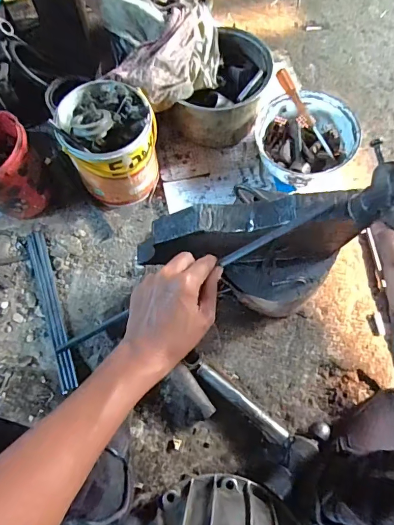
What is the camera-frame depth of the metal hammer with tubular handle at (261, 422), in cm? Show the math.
Edges: (185, 357), (329, 436)
Real span parallel to the image plane ≈ 28.9 cm
Span in pixels = √((329 - 185)² + (436 - 357)²) = 164 px
Focal length ≈ 390 px
Distance from the camera = focal length · real span / span in pixels = 390 · 28.9 / 164 = 68.7 cm
